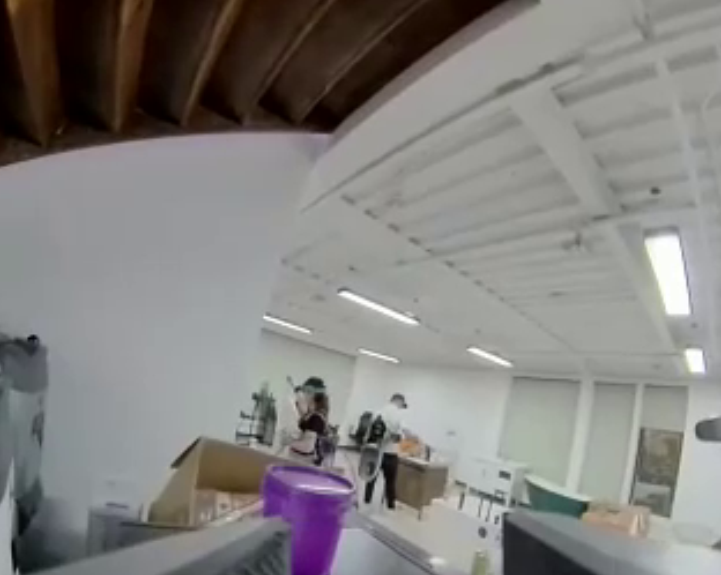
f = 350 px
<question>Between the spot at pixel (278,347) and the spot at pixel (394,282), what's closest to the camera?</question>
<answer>the spot at pixel (394,282)</answer>
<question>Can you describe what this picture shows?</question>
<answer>A tilted wide-angle view of a bright white room with strip lights, where two people stand near tables in the background, with a purple container and a cardboard box in the foreground.</answer>
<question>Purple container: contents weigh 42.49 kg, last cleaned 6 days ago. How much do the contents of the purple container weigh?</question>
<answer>42.49 kg</answer>
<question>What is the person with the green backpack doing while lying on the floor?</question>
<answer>Nobody is lying down; the people in view are standing</answer>
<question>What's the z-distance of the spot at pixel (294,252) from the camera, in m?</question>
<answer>approx. 3.80 metres</answer>
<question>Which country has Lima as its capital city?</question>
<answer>Peru</answer>
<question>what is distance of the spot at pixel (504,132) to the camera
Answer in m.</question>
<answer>approx. 1.66 metres</answer>
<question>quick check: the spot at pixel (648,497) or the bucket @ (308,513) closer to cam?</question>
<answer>the bucket @ (308,513)</answer>
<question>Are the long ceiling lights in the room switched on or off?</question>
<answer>Switched on</answer>
